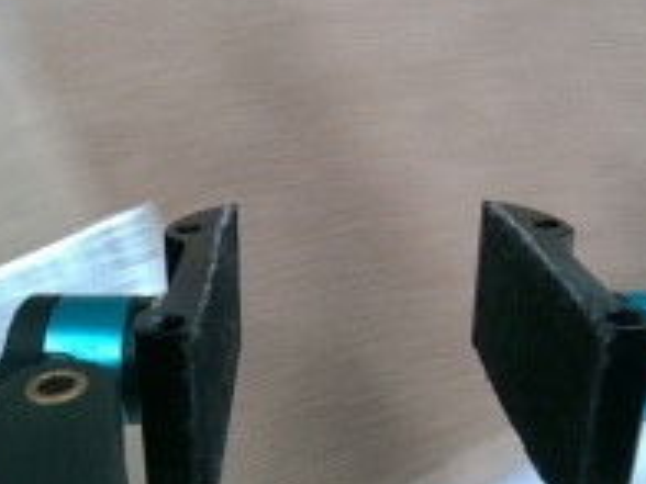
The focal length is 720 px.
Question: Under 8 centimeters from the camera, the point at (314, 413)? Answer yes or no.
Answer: No

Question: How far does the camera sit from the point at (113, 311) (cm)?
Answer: About 8.0 centimeters

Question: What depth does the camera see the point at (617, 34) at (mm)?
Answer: About 227 millimeters

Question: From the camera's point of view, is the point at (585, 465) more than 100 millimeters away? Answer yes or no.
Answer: No

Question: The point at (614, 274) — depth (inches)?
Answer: About 7.4 inches

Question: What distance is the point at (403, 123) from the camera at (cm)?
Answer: About 21.4 centimeters

